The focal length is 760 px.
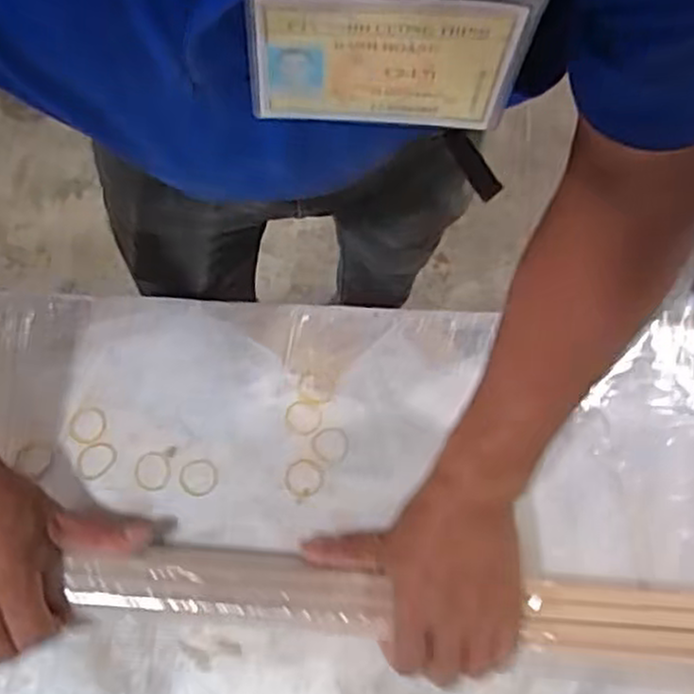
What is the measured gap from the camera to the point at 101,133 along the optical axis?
0.38 metres

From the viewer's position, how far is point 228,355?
627 millimetres

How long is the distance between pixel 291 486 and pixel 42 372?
0.735 feet

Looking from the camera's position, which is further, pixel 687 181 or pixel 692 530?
pixel 692 530

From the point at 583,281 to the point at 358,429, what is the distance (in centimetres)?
23.3

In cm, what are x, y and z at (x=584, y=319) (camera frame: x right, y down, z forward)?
(13.9, -1.6, 44.6)

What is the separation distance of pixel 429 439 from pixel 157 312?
0.815 feet

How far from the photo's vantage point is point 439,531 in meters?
0.51

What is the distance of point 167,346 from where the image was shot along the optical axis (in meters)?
0.63

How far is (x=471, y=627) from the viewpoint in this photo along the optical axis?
0.50 metres

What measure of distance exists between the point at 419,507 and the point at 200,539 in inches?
6.70

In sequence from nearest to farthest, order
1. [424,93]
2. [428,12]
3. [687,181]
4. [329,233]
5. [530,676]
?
[428,12], [424,93], [687,181], [530,676], [329,233]

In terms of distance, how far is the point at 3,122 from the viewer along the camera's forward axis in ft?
5.34

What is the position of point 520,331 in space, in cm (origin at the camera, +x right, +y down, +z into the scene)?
(10.8, -0.9, 47.4)

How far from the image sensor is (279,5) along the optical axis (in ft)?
0.83

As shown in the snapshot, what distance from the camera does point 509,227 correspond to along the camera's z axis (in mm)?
1497

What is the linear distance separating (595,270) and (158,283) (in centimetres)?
50.1

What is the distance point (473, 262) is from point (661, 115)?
3.823ft

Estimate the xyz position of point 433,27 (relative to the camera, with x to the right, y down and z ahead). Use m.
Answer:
(0.030, -0.109, 0.263)

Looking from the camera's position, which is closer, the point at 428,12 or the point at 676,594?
the point at 428,12

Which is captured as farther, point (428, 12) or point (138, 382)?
point (138, 382)

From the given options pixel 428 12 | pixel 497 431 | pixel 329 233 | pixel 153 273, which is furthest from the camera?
pixel 329 233

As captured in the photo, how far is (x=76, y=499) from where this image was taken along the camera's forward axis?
1.891ft
